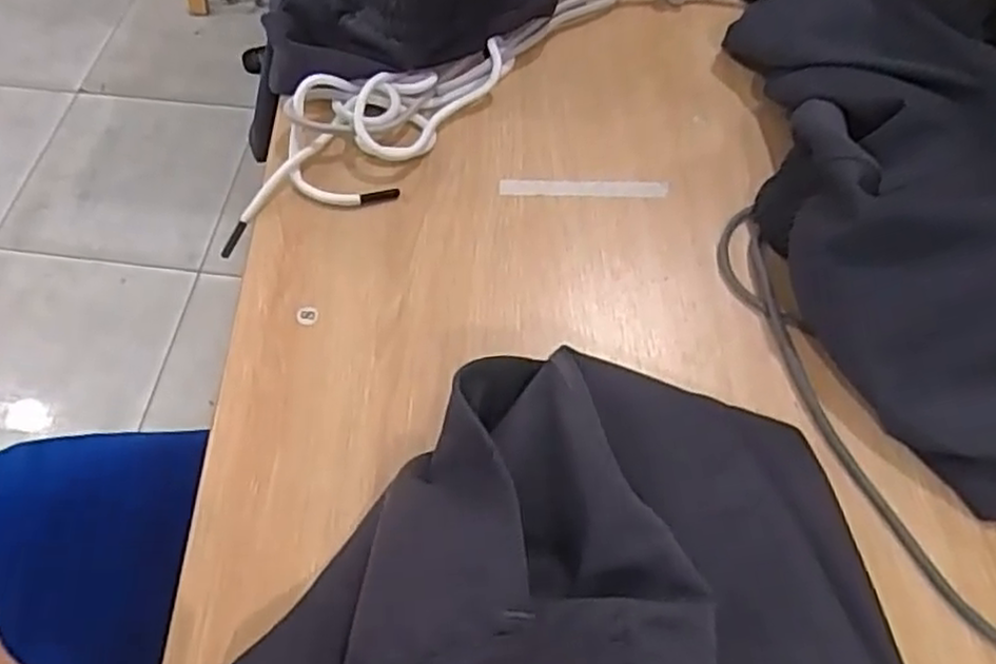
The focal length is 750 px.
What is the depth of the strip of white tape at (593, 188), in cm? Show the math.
Edge pixels: (499, 188), (667, 190)
Real span ≈ 10.1 cm
Span in pixels = sqrt((667 - 499)^2 + (190 - 188)^2) = 168 px
Depth = focal length * real span / span in pixels = 750 * 10.1 / 168 = 45.1 cm
